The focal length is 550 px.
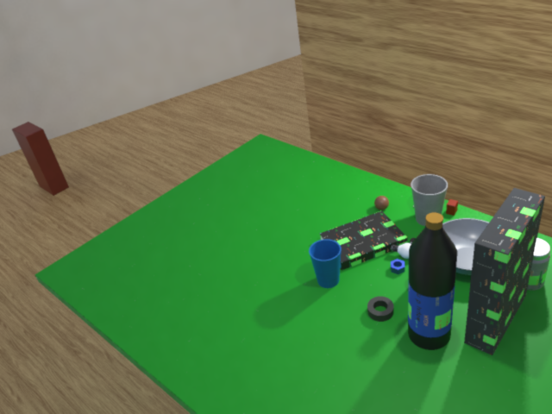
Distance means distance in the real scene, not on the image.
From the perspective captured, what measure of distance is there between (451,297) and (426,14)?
88.4 cm

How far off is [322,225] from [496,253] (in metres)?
0.61

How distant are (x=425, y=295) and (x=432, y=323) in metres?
0.08

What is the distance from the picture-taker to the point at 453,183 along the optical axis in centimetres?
178.0

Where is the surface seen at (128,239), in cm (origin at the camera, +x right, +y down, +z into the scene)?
(-41.0, 9.0, 154.4)

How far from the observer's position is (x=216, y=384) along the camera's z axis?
1.11 metres

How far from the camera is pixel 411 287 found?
40.72 inches

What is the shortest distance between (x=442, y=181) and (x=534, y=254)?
0.33 metres

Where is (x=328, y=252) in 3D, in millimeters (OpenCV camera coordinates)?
(124, 107, 1288)

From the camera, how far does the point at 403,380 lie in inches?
41.53

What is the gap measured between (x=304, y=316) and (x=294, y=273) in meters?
0.14

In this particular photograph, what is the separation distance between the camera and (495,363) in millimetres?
1054

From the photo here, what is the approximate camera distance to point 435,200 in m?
1.34

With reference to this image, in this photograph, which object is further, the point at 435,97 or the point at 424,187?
the point at 435,97

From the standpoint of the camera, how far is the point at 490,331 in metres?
1.04

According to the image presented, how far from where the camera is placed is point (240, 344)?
46.71 inches

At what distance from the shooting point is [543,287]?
1188mm

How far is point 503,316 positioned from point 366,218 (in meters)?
0.48

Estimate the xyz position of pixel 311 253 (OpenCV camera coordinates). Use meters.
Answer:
(0.083, 0.107, 1.261)
